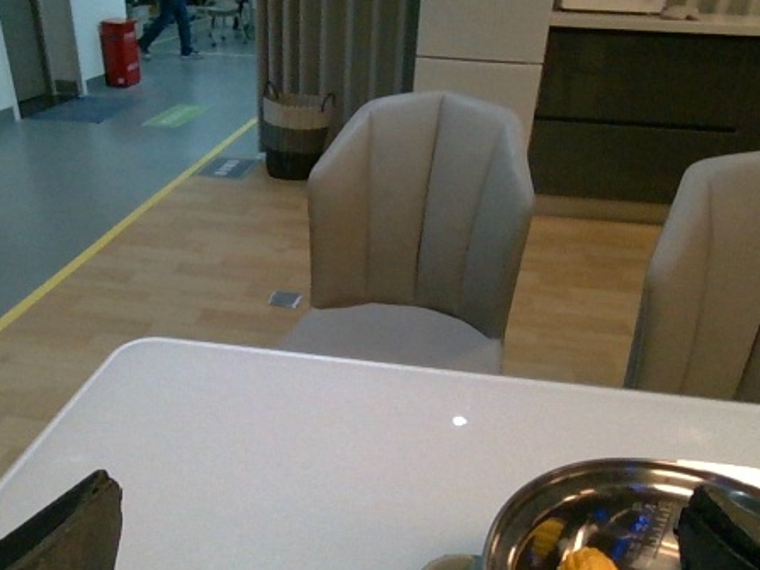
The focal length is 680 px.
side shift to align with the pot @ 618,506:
17.5 centimetres to the right
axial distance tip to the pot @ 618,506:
25.6 centimetres
